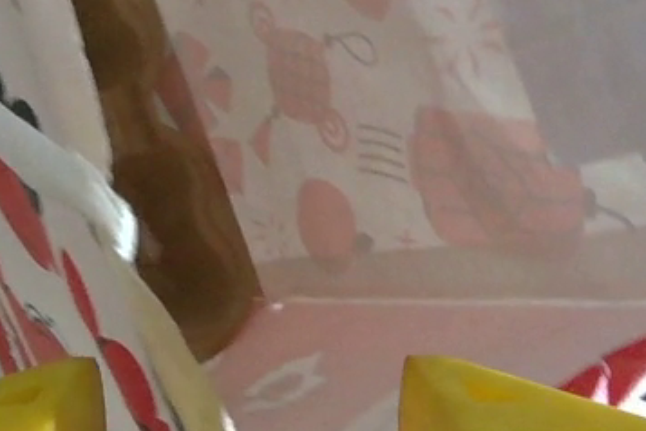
Is the brown cup carrier near (138, 178) leftwards compared to the claw? (Y/N)
Answer:
Y
how far ahead along the gripper direction is the brown cup carrier near (138, 178)
In cm, please. A rough figure will do.
Answer:
21
